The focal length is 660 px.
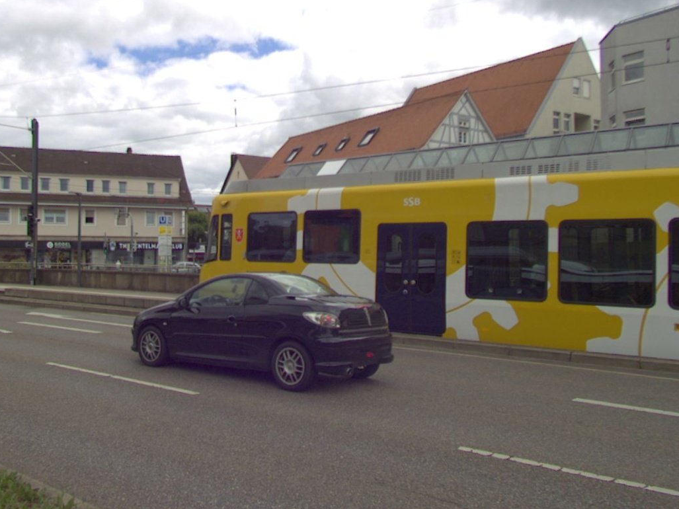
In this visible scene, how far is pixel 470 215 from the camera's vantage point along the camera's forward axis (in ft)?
43.9

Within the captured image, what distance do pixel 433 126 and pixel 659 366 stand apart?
99.6ft

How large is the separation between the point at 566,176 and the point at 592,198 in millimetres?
584

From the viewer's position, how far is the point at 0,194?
2243 inches

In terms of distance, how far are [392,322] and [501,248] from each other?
346 inches

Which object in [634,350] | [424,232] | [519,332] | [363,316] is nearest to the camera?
[363,316]

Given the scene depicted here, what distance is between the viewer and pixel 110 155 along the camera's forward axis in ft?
217

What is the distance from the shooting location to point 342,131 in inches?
1930

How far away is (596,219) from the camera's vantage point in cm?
1223

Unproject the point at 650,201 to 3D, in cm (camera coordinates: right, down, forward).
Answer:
(512, -87, 1183)

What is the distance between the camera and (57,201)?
58.7 meters

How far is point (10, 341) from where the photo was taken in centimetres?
1118

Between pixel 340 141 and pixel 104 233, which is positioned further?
pixel 104 233

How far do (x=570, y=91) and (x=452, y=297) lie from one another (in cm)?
4134

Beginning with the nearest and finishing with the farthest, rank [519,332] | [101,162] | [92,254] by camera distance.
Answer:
[519,332] → [92,254] → [101,162]

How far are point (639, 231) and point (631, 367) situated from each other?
2291 mm

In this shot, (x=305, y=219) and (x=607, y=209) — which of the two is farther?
(x=305, y=219)

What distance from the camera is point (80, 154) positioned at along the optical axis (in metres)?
64.8

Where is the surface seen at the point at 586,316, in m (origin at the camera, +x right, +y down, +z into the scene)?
(4.24, 1.03, 12.26)

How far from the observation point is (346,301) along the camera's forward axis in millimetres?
7407

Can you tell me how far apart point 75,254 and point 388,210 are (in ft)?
178

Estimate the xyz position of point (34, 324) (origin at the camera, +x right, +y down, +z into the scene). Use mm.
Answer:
(-6941, 1578, 14284)

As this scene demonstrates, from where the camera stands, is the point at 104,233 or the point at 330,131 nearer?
the point at 330,131
